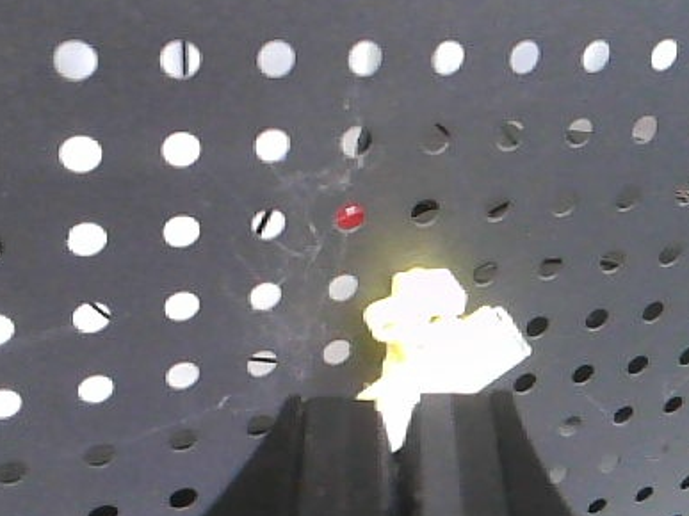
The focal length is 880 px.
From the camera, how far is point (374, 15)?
154mm

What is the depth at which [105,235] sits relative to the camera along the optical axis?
0.520ft

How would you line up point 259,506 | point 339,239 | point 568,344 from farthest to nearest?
point 568,344 > point 339,239 > point 259,506

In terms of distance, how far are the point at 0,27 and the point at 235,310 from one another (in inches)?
2.64

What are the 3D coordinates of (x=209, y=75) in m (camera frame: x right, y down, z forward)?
(-0.023, -0.031, 0.150)

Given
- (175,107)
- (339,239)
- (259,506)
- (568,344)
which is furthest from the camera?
(568,344)

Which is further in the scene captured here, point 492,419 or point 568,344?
point 568,344

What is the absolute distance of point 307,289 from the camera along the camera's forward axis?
178 mm

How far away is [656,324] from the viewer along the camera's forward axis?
215 millimetres

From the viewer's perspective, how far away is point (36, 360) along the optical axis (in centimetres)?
16.6

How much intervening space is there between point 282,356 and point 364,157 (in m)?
0.05

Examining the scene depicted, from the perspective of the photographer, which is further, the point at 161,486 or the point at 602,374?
the point at 602,374

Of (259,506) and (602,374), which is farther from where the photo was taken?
(602,374)

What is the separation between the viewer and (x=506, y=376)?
0.20 metres

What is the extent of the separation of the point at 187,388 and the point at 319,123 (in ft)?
0.20

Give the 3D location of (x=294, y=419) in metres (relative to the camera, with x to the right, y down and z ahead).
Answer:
(-0.006, 0.019, 0.102)

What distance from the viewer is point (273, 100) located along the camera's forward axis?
156 millimetres

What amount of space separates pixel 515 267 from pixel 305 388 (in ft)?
0.17

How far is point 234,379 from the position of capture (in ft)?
0.60

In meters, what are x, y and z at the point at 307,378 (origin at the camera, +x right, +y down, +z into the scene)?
(-0.008, 0.026, 0.190)

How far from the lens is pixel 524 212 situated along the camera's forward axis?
18.5 cm

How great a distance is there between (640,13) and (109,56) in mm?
101
